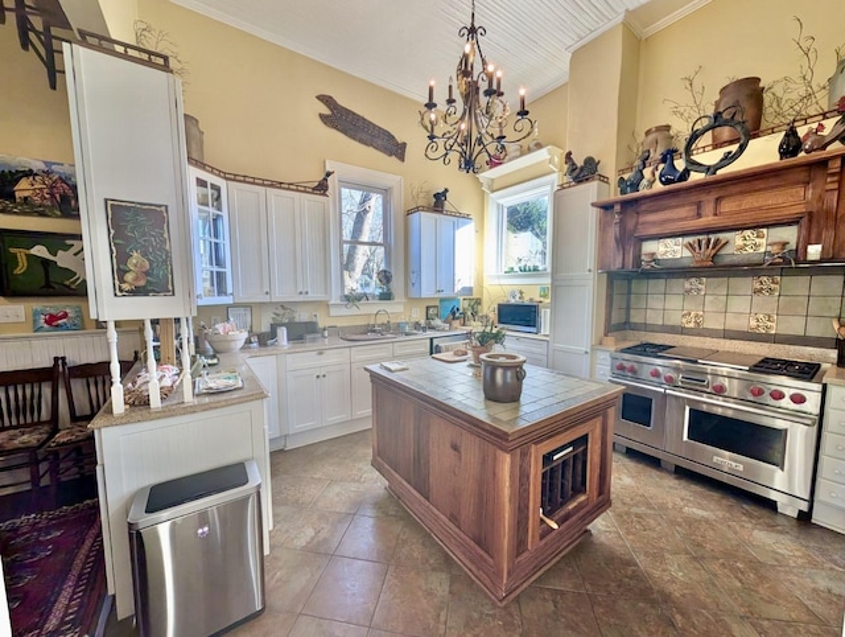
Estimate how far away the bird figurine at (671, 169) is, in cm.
270.1
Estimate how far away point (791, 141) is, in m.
2.242
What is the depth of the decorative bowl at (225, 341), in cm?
289.1
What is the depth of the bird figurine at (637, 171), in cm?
291.4
